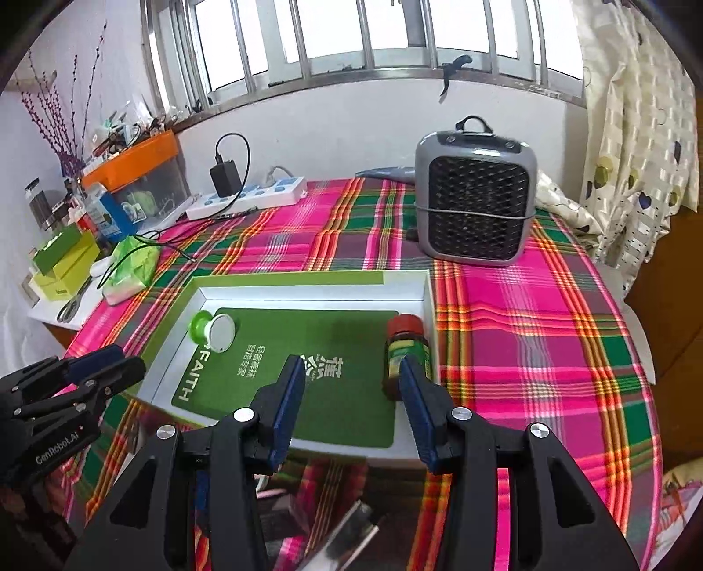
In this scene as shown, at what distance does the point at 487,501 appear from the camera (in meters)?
0.042

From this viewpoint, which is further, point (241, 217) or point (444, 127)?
point (444, 127)

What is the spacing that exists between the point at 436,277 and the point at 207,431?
0.231m

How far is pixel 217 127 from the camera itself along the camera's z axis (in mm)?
517

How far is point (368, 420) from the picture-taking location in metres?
0.164

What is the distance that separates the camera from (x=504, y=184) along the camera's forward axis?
188 mm

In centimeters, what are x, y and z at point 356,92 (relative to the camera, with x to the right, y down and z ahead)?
(1.5, -42.6, 45.4)

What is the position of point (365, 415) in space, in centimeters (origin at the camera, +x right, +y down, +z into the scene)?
(1.1, 8.0, 16.7)

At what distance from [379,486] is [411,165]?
1.963ft

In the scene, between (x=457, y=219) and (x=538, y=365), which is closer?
(x=538, y=365)

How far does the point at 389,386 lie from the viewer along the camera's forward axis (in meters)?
0.161

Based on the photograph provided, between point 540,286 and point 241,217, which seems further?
point 241,217

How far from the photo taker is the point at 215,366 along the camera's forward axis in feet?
0.687

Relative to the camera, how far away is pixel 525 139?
44.7cm

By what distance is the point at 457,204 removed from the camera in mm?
216

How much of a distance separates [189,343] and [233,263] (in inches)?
5.00

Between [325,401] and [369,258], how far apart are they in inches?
6.45

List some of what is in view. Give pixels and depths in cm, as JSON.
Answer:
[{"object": "grey fan", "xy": [477, 207], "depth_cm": 21.0}]
